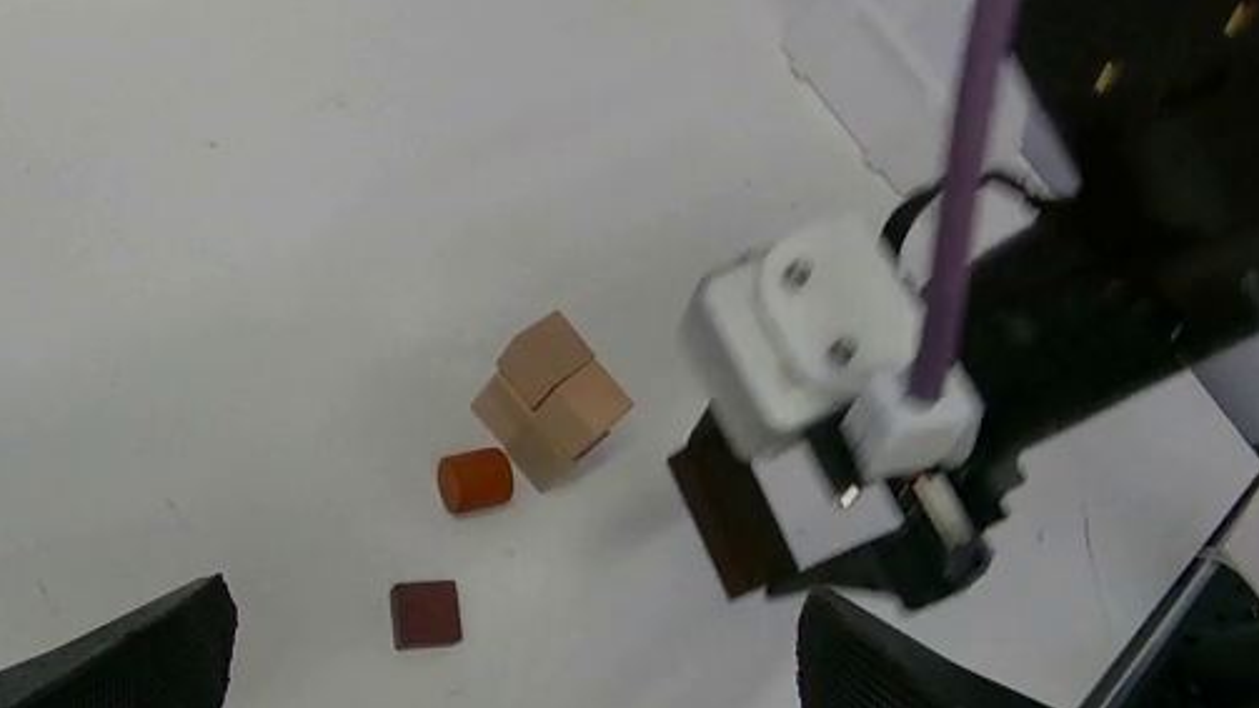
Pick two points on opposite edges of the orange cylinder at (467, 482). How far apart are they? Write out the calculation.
True size ≈ 3.7 cm
Opposite edges: (439, 488), (512, 474)
Size in pixels = √((512 - 439)² + (488 - 474)²) = 74 px
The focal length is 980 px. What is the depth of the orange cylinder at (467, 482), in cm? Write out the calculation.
Distance from the camera = focal length × true size / size in pixels = 980 × 3.7 / 74 = 49.0 cm
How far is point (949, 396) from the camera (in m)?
0.206
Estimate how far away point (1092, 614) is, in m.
0.646
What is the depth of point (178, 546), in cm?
44.0
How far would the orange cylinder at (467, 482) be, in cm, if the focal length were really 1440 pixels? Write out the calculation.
Distance from the camera = focal length × true size / size in pixels = 1440 × 3.7 / 74 = 72.0 cm
